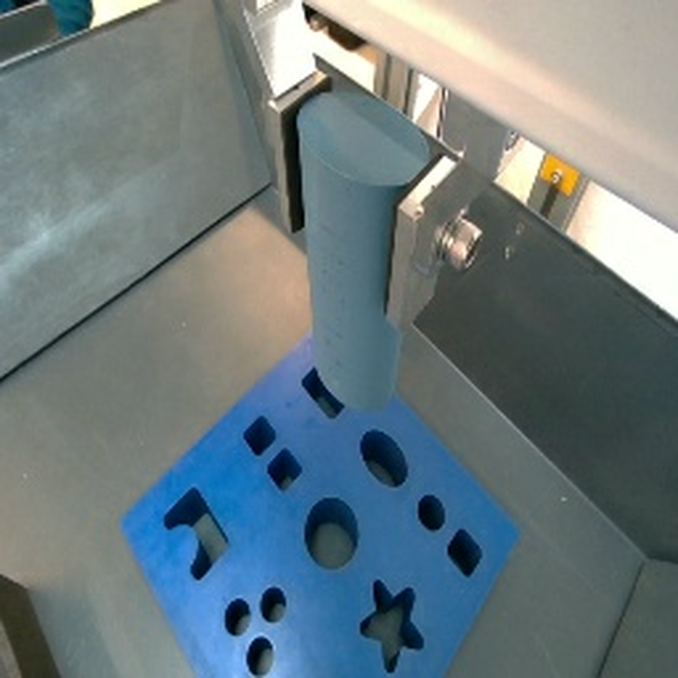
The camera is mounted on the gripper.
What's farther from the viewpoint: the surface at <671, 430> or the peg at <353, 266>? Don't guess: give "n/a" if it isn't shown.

I think the surface at <671, 430>.

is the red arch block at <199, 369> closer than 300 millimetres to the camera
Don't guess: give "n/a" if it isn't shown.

n/a

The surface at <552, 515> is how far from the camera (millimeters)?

Roughly 388 millimetres.

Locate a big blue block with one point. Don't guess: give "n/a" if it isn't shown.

<266, 544>

